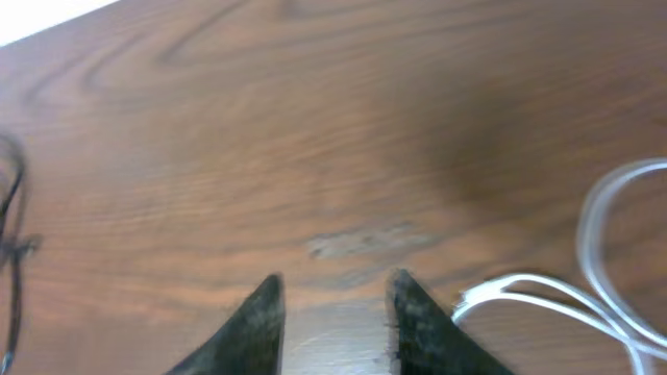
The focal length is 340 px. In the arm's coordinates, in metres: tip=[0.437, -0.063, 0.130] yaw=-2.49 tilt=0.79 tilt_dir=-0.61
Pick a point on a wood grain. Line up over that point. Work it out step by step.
Wood grain: pixel (240, 126)
Where the gripper would land: (393, 302)
Offset right in the image ≈ -0.121 m
Offset up in the image ≈ 0.140 m
Image right, in the arm's axes = (cos(yaw), sin(yaw)) = (cos(-2.49), sin(-2.49)) = (-0.795, -0.606)
Image up, in the arm's axes = (-sin(yaw), cos(yaw)) = (0.606, -0.795)
Move = offset right · image right + offset up · image up = -0.121 · (-0.795, -0.606) + 0.140 · (0.606, -0.795) = (0.181, -0.038) m
New position = tip + move = (0.437, -0.063) + (0.181, -0.038) = (0.618, -0.101) m
Distance to move = √(0.181² + (-0.038)²) = 0.185 m
Already lined up (within 0.02 m)? 0.185 ≥ 0.02, so no
